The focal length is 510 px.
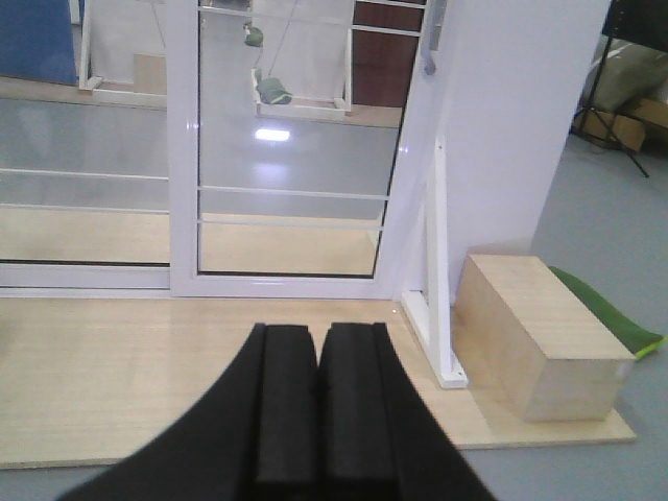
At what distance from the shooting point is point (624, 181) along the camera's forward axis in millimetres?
3241

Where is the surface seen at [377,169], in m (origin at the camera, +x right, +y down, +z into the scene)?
(0.167, -0.181, 1.546)

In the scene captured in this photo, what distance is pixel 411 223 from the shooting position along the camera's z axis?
1628 millimetres

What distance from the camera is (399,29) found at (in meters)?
1.37

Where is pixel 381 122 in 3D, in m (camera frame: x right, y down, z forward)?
(0.172, -0.309, 1.484)

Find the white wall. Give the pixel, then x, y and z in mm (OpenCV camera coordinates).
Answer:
[501, 125], at (530, -308, 1527)

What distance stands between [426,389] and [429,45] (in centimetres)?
91.4

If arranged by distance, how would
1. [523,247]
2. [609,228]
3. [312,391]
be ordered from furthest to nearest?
[609,228] > [523,247] > [312,391]

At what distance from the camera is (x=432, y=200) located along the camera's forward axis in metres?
1.51

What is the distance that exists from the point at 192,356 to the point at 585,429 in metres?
1.04

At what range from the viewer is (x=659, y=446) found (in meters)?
1.33

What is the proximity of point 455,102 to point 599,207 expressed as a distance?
1.75 metres

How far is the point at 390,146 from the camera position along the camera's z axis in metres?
1.52

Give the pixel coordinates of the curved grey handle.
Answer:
[430, 48]

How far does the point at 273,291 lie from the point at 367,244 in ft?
1.12

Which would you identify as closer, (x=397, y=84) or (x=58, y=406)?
(x=58, y=406)

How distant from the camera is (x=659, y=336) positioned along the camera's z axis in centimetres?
167.2

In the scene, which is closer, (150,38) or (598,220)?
(150,38)

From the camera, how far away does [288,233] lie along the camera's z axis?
5.250 ft
